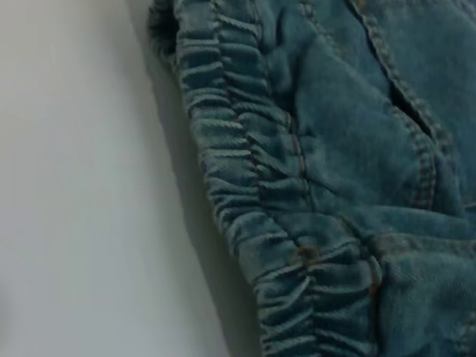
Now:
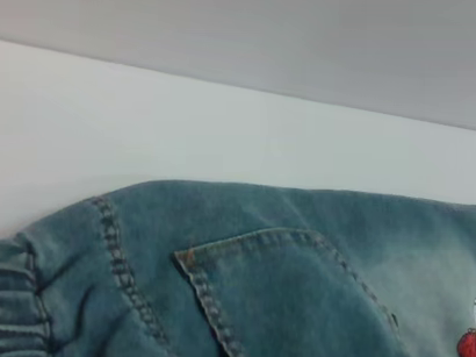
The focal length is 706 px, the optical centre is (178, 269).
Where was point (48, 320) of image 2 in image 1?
[259, 23]
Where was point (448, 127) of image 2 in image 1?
out of view
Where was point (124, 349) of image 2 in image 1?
[321, 61]
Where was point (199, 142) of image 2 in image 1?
out of view
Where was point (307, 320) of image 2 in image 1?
[467, 74]
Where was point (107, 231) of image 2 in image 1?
out of view
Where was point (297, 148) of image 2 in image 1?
out of view
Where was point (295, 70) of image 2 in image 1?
out of view
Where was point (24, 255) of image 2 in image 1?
out of view
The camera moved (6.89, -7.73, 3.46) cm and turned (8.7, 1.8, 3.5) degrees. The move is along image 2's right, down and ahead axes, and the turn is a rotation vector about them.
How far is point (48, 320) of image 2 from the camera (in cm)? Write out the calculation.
Match in image 1: (259, 23)
Lens distortion: small
Without the rotation = (259, 23) rotated by (-8.7, -1.8, -3.5) degrees = (222, 135)
Parallax in y = 135 − 320 = -185 px
Pixels from centre = 135 − 269 = -134 px
Depth = (focal length × move down − pixels from centre × move ahead) ÷ parallax = (706 × (-7.73) − (-134) × 3.46) ÷ (-185) = (-5457.38 − (-463.64)) ÷ (-185) = -4993.74 ÷ (-185) = 27.0 cm
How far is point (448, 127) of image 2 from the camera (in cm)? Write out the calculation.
Match in image 1: out of view, so can't triangulate
Depth ≈ 60.2 cm
